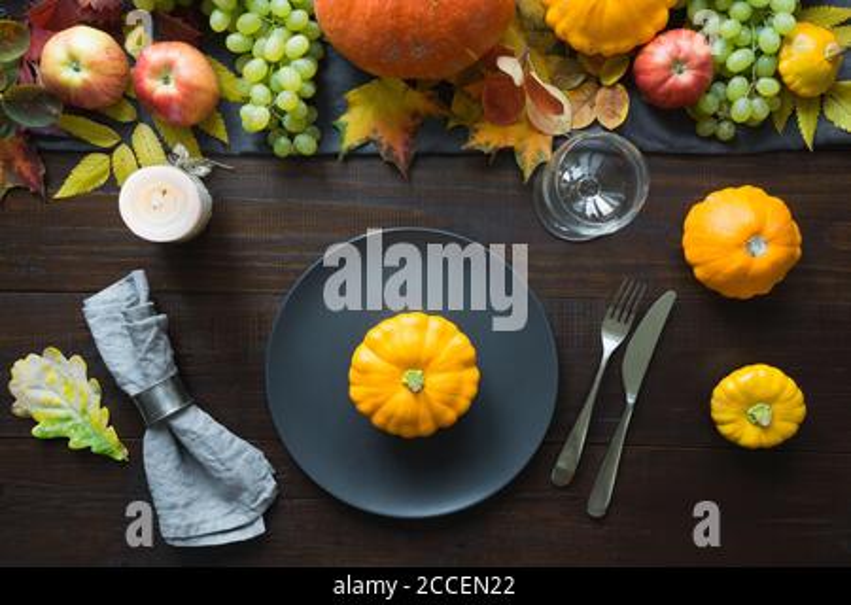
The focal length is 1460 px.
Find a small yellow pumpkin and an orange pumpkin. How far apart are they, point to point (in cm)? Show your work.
Small yellow pumpkin: at (413, 375), depth ≈ 126.1 cm
Orange pumpkin: at (740, 241), depth ≈ 130.0 cm
Gap in the image plane ≈ 31.4 cm
Depth gap = 130.0 - 126.1 = 3.9 cm
Distance = √(gap in the image plane² + depth gap²) = √(31.4² + 3.9²) = 31.6 cm
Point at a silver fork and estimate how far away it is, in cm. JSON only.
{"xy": [609, 345], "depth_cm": 136.1}
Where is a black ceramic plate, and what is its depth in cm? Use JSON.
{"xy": [388, 456], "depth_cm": 135.8}
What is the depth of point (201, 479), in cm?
136.7
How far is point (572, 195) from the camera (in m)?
1.37
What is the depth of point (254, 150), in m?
1.36
